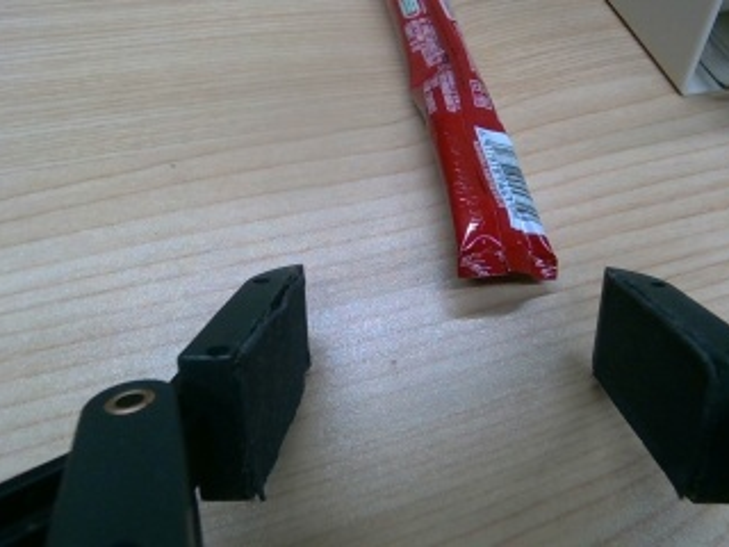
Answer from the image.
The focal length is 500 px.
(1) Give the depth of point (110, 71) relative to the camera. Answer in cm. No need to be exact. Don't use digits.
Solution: Sixteen centimetres.
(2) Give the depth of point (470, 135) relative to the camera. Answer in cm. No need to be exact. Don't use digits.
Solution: Twelve centimetres.
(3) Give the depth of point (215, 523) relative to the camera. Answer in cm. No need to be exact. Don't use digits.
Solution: Nine centimetres.
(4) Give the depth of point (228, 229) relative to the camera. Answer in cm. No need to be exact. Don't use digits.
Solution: Thirteen centimetres.
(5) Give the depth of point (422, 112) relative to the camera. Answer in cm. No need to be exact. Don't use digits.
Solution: Fourteen centimetres.
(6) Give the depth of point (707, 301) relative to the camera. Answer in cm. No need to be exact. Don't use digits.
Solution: Eleven centimetres.
